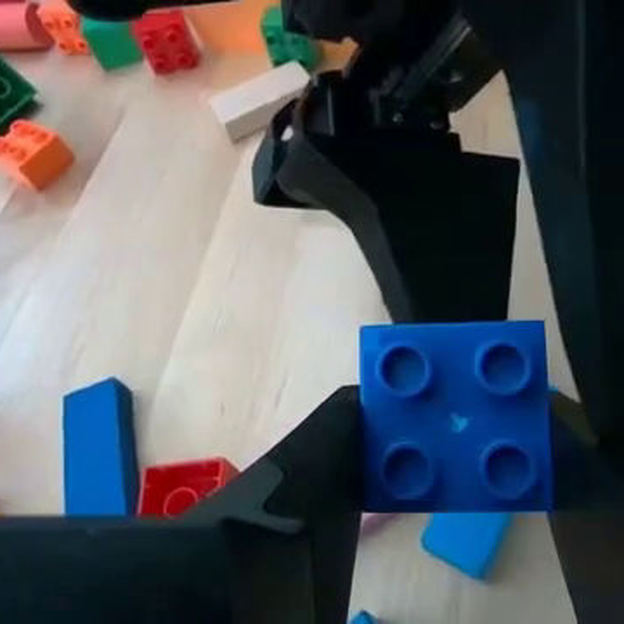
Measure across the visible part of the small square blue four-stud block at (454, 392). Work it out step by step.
Physical span ≈ 3.1 cm
Endpoints: (453, 324), (458, 510)
Apparent span = √((458 - 453)² + (510 - 324)²) = 186 px
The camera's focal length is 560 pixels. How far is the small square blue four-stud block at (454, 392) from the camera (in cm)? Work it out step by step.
Distance = focal length × physical span / apparent span = 560 × 3.1 / 186 = 9.3 cm
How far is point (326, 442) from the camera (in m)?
0.079
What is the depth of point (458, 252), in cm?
13.5
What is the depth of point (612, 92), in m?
0.069
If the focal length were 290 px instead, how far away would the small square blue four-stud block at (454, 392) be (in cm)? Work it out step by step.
Distance = focal length × physical span / apparent span = 290 × 3.1 / 186 = 4.8 cm
